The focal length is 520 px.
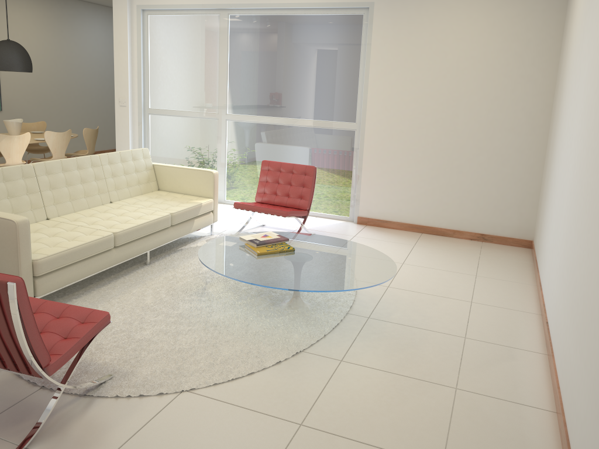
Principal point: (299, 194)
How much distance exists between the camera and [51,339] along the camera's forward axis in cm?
265

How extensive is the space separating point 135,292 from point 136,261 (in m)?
0.74

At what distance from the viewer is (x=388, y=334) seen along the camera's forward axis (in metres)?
3.65

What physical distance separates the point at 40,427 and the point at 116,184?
126 inches

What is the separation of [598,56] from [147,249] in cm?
376

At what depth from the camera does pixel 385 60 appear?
617 centimetres

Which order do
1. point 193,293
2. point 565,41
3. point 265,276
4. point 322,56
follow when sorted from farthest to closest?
point 322,56 → point 565,41 → point 193,293 → point 265,276

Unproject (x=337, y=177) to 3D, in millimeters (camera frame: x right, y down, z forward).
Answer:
(489, -214, 6713)

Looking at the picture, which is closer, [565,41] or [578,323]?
[578,323]

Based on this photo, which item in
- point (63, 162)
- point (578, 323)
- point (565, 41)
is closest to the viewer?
point (578, 323)

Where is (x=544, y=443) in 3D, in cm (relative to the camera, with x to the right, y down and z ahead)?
(122, 124, 257)

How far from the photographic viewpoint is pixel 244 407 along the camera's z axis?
274cm

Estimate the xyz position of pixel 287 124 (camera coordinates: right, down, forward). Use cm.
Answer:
(-16, -92, 683)

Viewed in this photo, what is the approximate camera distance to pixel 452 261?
5.34 metres

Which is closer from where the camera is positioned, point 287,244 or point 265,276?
point 265,276

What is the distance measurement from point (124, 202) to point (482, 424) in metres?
3.90

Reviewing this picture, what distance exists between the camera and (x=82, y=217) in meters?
4.64

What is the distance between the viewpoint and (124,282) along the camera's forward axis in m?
4.32

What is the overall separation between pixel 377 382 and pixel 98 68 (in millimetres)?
10125

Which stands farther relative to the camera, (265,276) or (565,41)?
(565,41)

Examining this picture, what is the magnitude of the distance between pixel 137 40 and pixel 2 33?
325cm

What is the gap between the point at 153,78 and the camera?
749 cm

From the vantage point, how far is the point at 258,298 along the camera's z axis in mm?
4138
